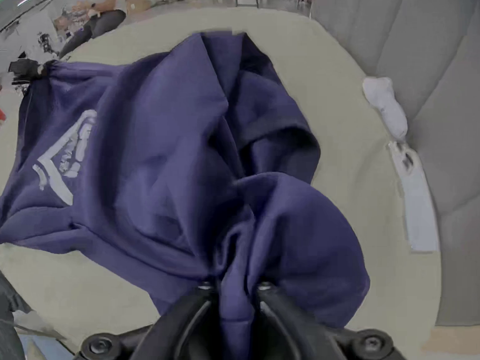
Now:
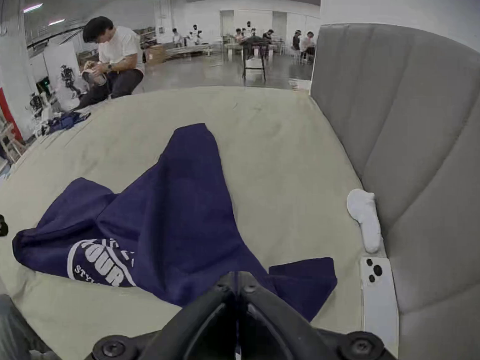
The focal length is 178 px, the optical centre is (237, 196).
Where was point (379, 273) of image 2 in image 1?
[410, 163]
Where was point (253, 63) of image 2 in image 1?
[246, 0]
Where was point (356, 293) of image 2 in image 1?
[391, 183]
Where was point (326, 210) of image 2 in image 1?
[341, 92]
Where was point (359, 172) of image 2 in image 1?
[370, 73]
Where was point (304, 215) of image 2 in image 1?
[317, 90]
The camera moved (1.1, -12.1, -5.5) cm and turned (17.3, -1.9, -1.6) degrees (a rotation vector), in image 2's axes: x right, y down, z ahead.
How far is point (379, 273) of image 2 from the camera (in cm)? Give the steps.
In image 1: (410, 163)
Lens distortion: too large to triangulate
Depth by eye ≈ 22.3 cm
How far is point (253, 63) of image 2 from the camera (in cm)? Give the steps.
In image 1: (246, 0)
Lens distortion: too large to triangulate
Depth by eye ≈ 231.7 cm
